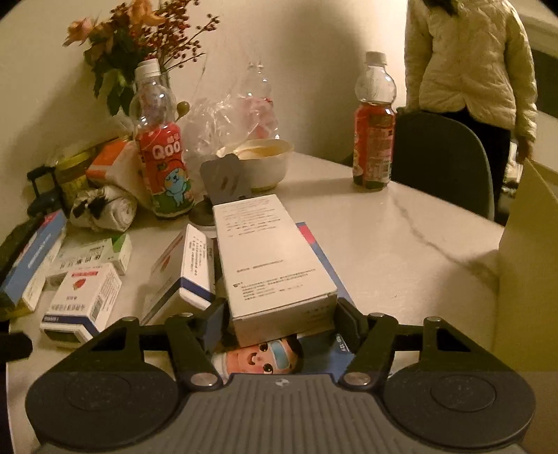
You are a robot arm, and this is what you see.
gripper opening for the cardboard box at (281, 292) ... 5.4 cm
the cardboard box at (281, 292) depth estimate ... 12.7 cm
